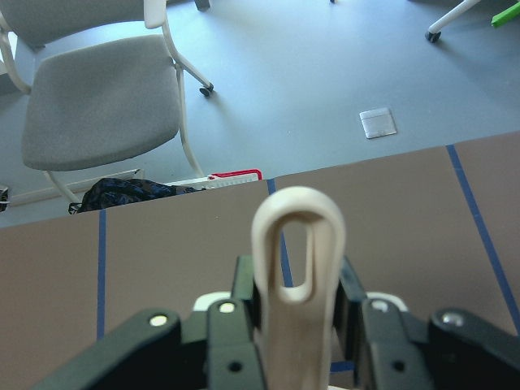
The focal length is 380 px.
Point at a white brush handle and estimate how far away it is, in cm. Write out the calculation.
Position in the image: (296, 313)
Endpoints: (257, 288), (336, 288)
Apparent size = 336 - 257 = 79 px
Real size ~ 2.8 cm
Depth = focal length * real size / apparent size = 380 * 2.8 / 79 = 13.5 cm
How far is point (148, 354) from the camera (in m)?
0.09
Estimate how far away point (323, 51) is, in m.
1.60
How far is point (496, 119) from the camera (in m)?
1.34
